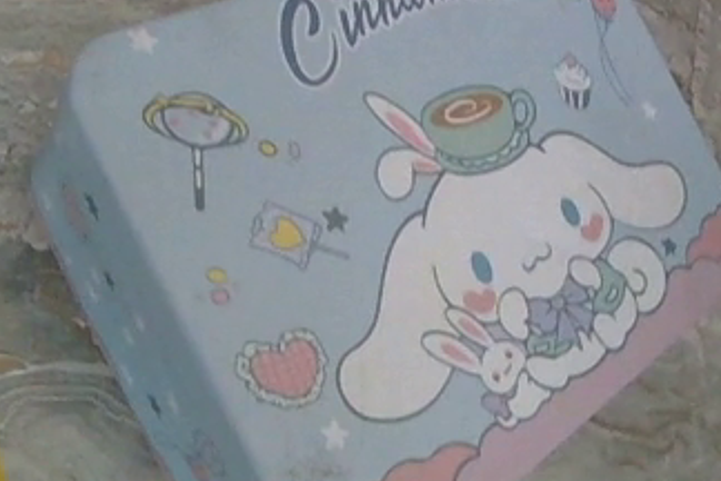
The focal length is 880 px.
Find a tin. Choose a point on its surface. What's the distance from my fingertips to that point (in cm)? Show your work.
Where the fingertips would meet: at (428, 474), depth ≈ 9.3 cm
Tin: at (383, 234), depth ≈ 20.1 cm
Forward = object depth - fingertip depth = 20.1 - 9.3 = 10.8 cm
Right of the fingertips ≈ -0.9 cm
Down from the fingertips ≈ -1.5 cm
Straight-line distance = √(forward² + right² + down²) = √(10.8² + (-0.9)² + (-1.5)²) = 10.9 cm
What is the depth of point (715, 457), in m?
0.336
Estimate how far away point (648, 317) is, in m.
0.237
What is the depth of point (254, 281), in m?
0.182
